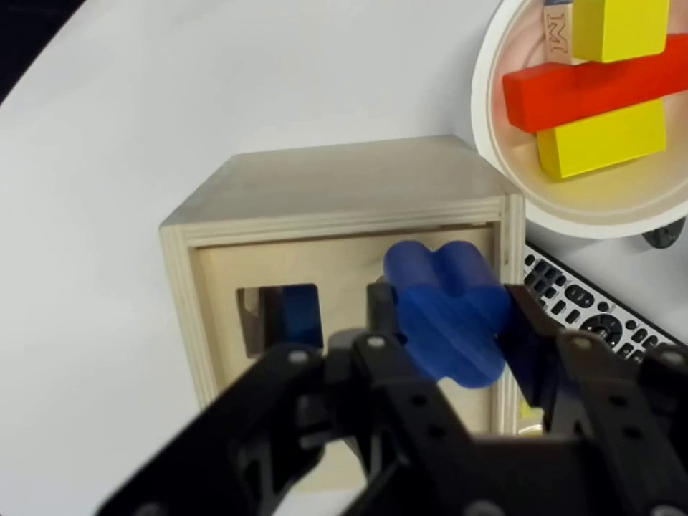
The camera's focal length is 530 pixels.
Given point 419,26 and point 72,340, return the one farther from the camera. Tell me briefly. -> Point 72,340, I'd say.
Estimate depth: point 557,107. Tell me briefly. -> It's 27.8 centimetres away.
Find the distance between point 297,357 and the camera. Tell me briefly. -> About 11.7 centimetres.
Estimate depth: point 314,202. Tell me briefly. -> It's about 20.8 centimetres away.
